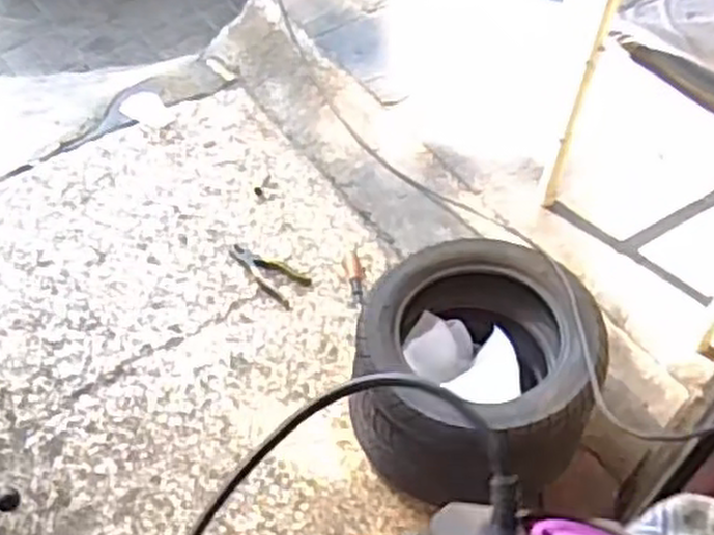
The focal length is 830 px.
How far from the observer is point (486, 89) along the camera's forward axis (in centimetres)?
181.1

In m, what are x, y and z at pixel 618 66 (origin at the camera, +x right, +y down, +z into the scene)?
(0.418, -0.328, 1.421)

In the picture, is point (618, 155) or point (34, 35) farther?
point (34, 35)

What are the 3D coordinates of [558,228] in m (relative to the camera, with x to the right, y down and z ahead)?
(0.379, -0.076, 1.660)

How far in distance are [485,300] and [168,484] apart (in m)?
0.618

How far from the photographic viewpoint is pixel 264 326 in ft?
5.214

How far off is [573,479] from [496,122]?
723 millimetres

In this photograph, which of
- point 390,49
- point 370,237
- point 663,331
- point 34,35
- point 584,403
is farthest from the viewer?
point 34,35

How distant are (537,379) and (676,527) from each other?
735 millimetres

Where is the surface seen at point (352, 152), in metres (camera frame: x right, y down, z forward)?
(-0.014, -0.251, 1.818)

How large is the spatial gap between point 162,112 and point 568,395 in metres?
1.183

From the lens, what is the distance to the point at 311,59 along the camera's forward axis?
6.303 feet

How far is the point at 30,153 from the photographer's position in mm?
1845

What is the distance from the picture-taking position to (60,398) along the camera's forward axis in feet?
4.897

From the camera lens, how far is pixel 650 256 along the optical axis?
5.203 feet

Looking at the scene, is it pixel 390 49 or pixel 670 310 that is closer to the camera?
pixel 670 310

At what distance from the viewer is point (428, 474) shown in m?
1.312

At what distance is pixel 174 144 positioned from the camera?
1.871 m

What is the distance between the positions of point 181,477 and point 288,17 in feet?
3.731

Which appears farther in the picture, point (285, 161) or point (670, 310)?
point (285, 161)

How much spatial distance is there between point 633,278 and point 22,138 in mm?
1354

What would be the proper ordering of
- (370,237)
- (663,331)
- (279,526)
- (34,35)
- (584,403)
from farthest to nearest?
(34,35)
(370,237)
(663,331)
(279,526)
(584,403)

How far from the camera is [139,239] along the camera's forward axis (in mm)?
1710
